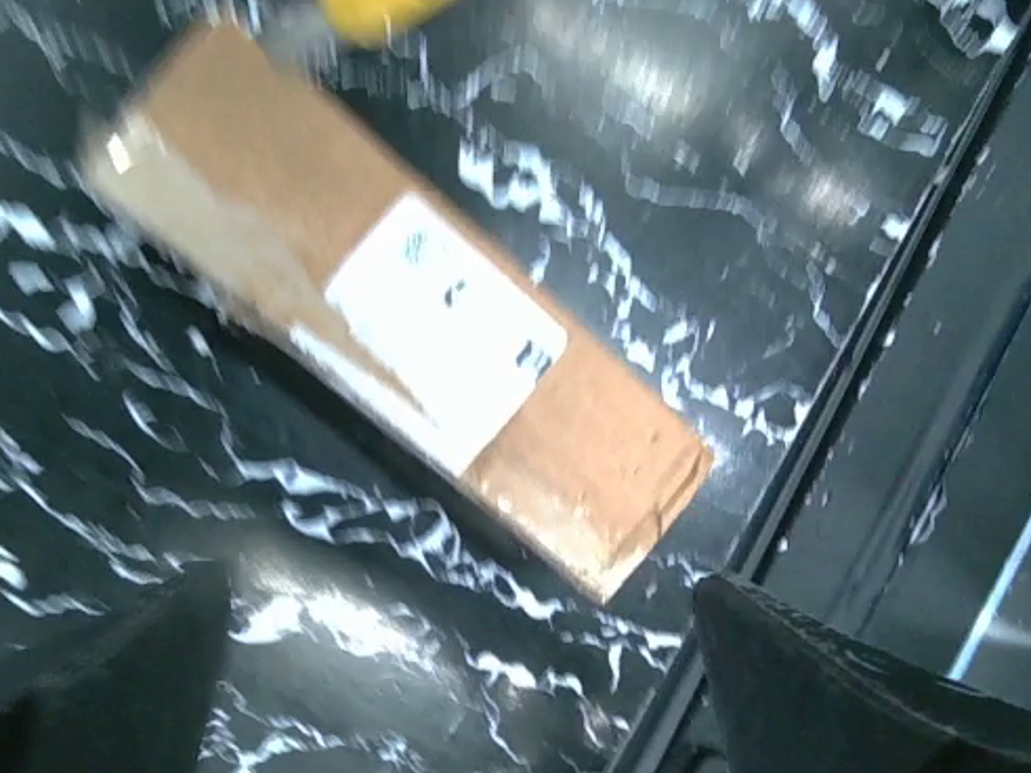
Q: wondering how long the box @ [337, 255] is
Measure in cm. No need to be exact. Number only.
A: 23
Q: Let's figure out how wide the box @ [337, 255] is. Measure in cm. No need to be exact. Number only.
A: 7
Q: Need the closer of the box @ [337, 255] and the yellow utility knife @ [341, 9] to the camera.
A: yellow utility knife
